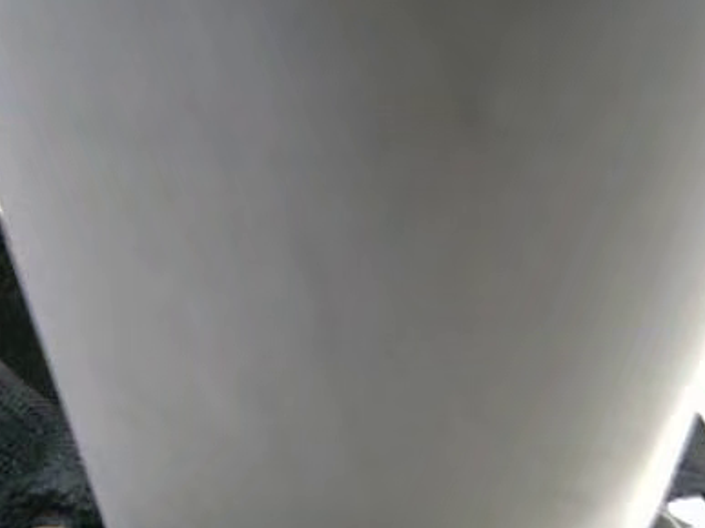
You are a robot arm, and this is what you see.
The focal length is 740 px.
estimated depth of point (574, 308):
5.4 cm
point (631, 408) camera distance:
6.2 cm
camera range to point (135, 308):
5.4 cm
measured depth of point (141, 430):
6.1 cm
